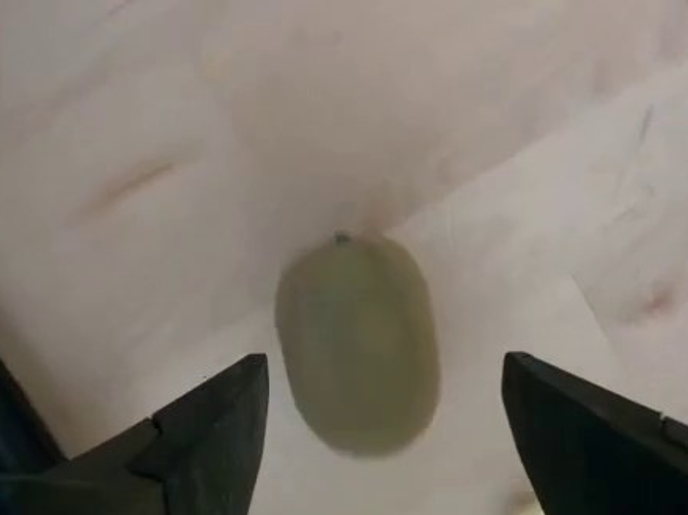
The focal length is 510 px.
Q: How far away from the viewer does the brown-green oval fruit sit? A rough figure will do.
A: 16 centimetres
